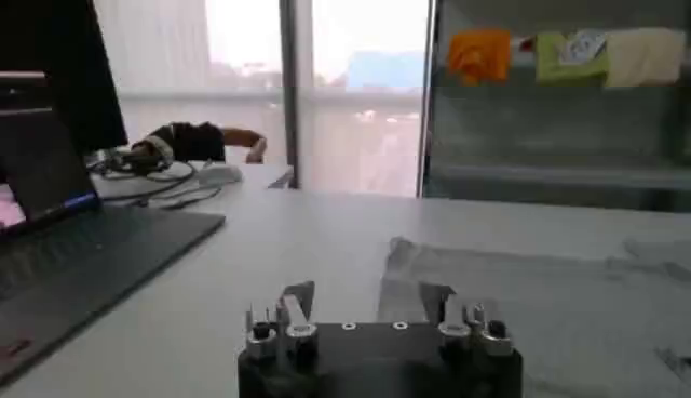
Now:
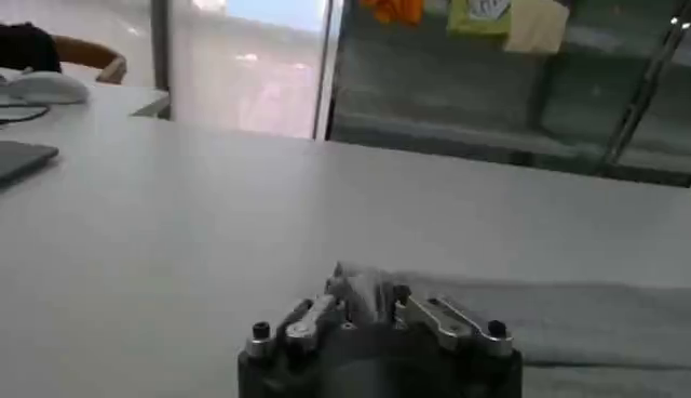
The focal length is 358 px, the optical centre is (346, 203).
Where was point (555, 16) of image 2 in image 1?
[668, 43]
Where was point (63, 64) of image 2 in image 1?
[226, 147]
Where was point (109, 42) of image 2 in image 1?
[256, 124]
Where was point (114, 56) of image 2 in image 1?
[258, 137]
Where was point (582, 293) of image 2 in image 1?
[615, 326]
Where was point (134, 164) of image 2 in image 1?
[268, 225]
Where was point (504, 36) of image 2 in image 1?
[604, 74]
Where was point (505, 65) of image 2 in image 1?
[621, 98]
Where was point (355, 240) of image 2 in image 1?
[413, 277]
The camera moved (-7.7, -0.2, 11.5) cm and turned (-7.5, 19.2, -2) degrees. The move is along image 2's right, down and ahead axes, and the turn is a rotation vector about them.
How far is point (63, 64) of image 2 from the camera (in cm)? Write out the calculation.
Match in image 1: (226, 147)
Lens distortion: small
With the camera's turn undone = (226, 147) rotated by (7.5, -19.2, 2) degrees = (65, 73)
Shift in y = 73 − 64 = 9 px, too small to triangulate
Depth ≈ 143.3 cm
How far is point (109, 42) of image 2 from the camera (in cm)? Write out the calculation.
Match in image 1: (256, 124)
Lens distortion: small
With the camera's turn undone = (256, 124) rotated by (7.5, -19.2, 2) degrees = (107, 49)
Shift in y = 49 − 42 = 7 px, too small to triangulate
Depth ≈ 152.9 cm
